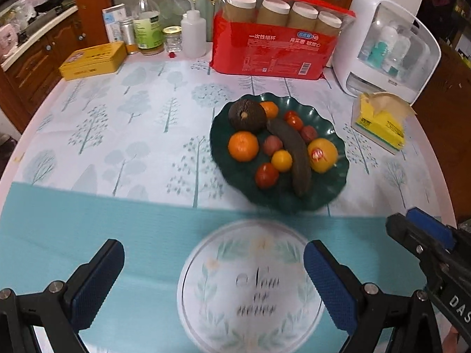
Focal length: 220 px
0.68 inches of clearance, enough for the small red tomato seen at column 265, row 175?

No

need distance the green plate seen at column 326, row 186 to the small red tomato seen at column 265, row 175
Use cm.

Approx. 10.8 centimetres

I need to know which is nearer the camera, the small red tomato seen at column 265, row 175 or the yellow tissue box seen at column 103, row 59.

The small red tomato

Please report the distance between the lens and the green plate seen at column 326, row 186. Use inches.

Approx. 12.1 inches

